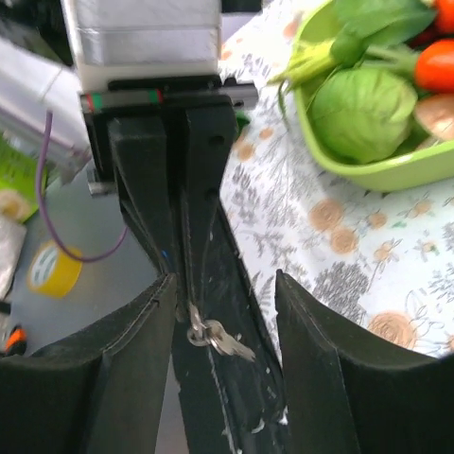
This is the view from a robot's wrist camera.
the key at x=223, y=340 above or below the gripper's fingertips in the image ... below
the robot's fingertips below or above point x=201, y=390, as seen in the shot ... above
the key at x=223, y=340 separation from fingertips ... 70 mm
